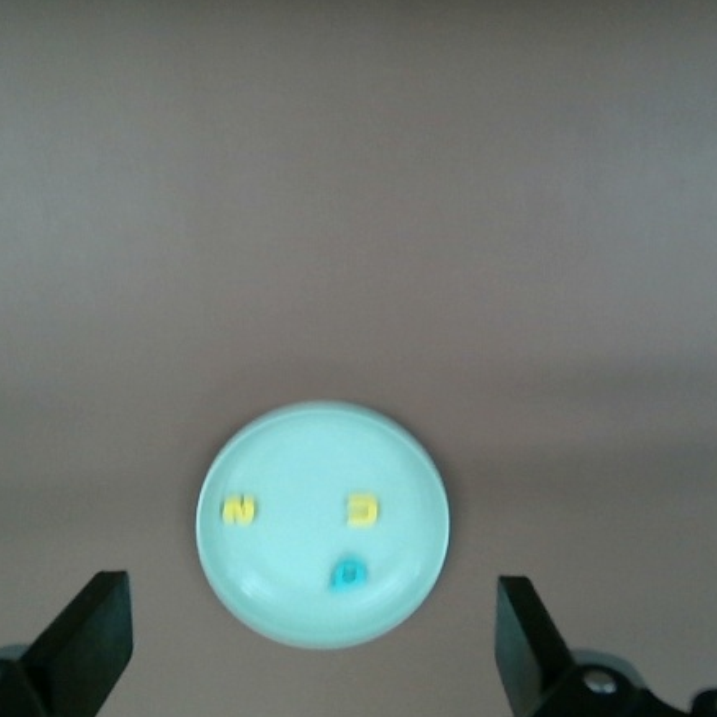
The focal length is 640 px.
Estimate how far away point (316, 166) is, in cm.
48.0
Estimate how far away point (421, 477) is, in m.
0.503
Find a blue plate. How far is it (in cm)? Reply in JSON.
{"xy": [321, 511], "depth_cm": 51.3}
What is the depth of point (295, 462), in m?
0.507
